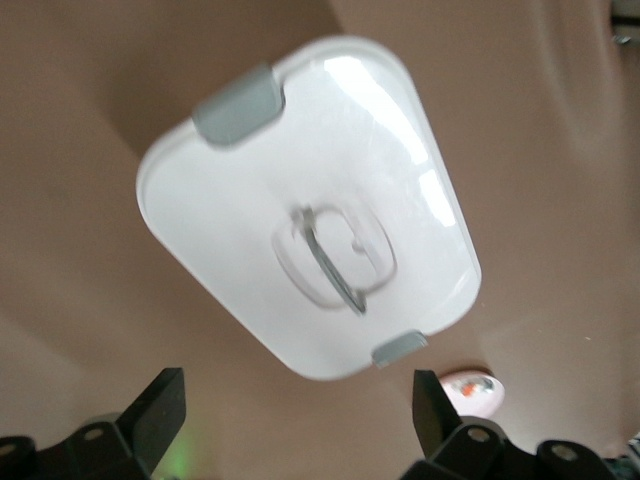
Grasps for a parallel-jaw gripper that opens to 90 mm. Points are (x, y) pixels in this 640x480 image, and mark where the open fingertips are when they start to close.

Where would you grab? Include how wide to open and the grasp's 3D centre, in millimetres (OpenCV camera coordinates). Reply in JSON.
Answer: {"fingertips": [[317, 283], [349, 266]], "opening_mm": 33, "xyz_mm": [9, 28, 351]}

